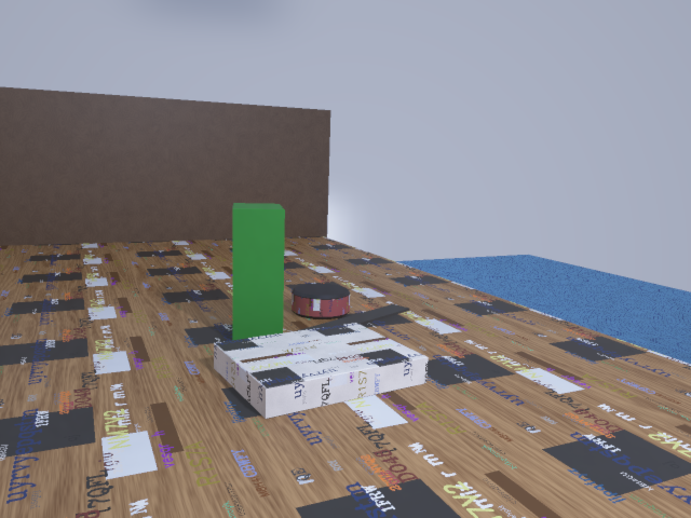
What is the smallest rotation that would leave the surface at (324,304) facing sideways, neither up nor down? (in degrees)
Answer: 1
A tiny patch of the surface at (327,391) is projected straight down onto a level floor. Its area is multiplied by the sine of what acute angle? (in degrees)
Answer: 0
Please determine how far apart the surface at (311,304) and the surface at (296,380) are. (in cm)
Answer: 29.5
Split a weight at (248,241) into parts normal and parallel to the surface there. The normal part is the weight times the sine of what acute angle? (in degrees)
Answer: 0
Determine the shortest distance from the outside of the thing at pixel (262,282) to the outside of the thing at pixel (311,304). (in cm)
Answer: 3.5
